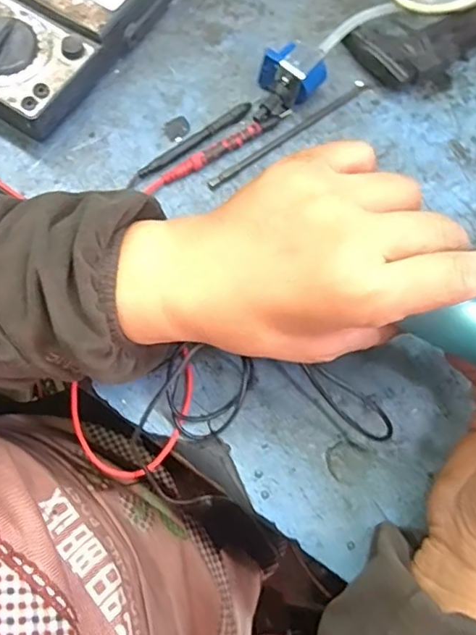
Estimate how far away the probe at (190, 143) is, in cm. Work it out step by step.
Endpoints: (130, 181), (251, 104)
True span ≈ 10.5 cm
Span in pixels = √((251 − 130)² + (181 − 104)²) = 143 px
Focal length ≈ 570 px
Distance = focal length × true span / span in pixels = 570 × 10.5 / 143 = 41.9 cm
